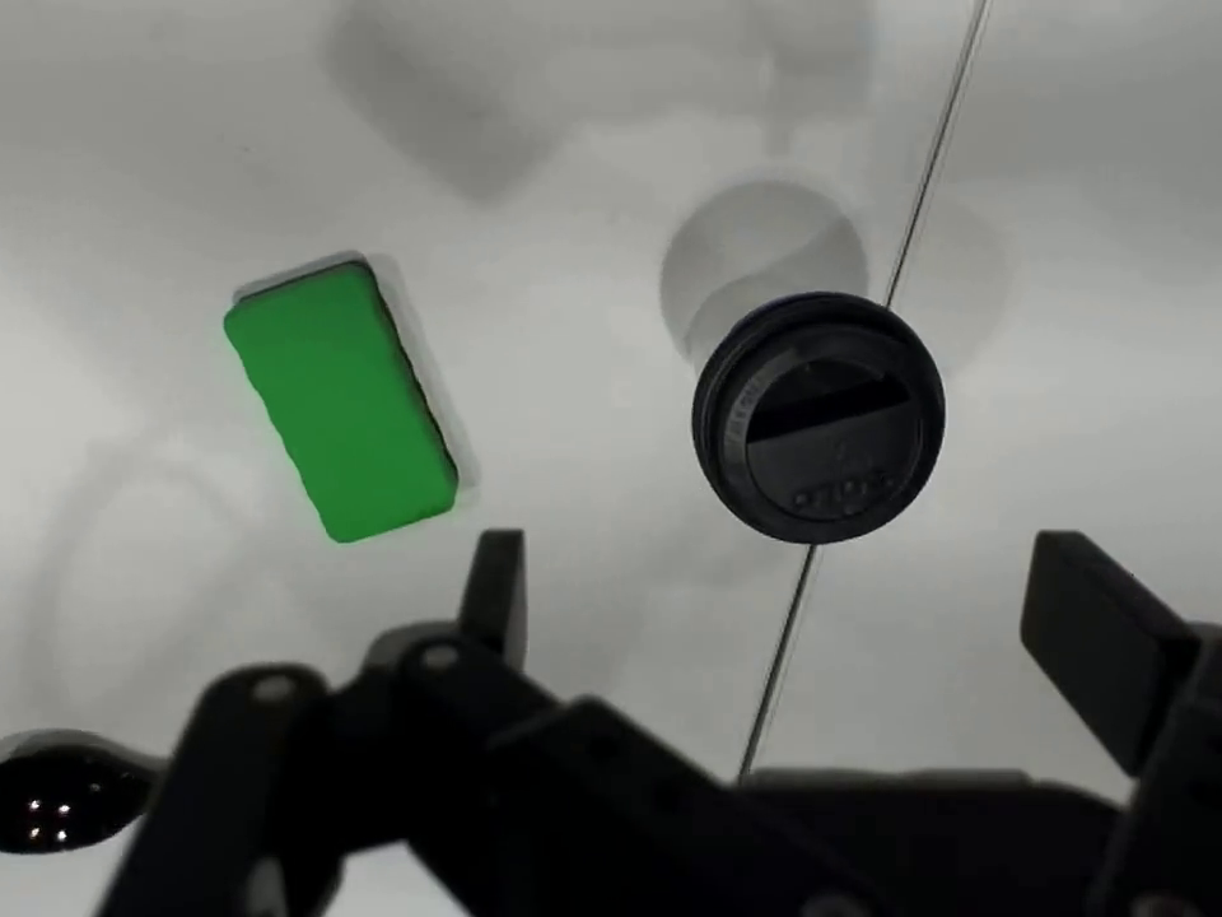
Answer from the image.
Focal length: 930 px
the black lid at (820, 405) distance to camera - 0.28 m
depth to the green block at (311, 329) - 0.35 m
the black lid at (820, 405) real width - 0.08 m
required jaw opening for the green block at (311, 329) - 0.06 m
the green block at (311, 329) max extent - 0.10 m
